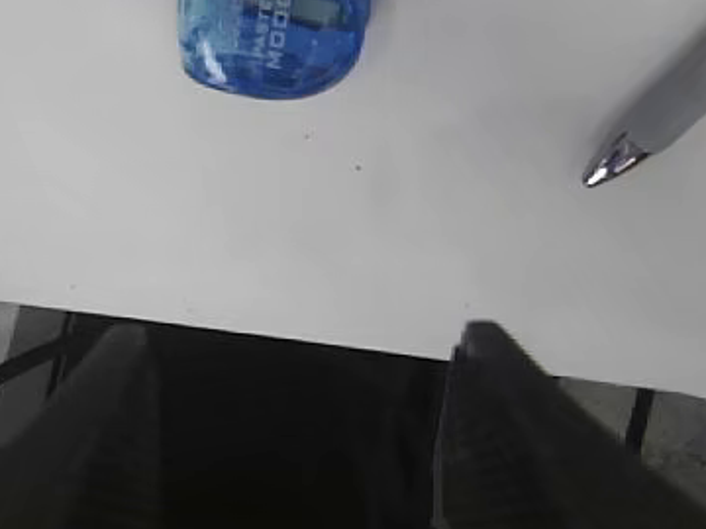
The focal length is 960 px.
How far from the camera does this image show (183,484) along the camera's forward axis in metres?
0.406

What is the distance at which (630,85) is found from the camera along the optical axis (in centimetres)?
21.3

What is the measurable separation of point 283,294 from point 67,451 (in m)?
0.175

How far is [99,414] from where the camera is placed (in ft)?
0.305

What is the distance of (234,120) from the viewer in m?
0.231

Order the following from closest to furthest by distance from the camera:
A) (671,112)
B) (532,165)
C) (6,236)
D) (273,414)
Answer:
(671,112)
(532,165)
(6,236)
(273,414)

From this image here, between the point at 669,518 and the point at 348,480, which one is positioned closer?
the point at 669,518

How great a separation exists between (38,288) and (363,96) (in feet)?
0.372

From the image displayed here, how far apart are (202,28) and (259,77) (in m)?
0.016

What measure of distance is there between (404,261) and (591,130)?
0.192 ft

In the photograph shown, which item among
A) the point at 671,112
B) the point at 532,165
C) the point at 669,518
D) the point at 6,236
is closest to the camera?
the point at 669,518

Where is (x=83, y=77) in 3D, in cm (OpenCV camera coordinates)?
(-6.6, -4.5, 22.8)

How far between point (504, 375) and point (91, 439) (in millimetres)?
42

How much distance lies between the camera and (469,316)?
258 mm

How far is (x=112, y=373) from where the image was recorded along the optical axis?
0.101 m

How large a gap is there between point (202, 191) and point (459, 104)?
0.229 feet

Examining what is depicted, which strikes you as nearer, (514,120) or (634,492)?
(634,492)

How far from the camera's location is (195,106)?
0.754 ft

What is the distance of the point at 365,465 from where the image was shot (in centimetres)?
43.6

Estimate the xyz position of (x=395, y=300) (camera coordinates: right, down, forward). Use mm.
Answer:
(11, 9, 258)

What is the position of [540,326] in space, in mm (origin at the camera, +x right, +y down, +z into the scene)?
(49, 16, 257)

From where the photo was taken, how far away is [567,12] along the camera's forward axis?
20.5cm

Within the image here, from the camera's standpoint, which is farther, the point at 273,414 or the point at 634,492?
the point at 273,414
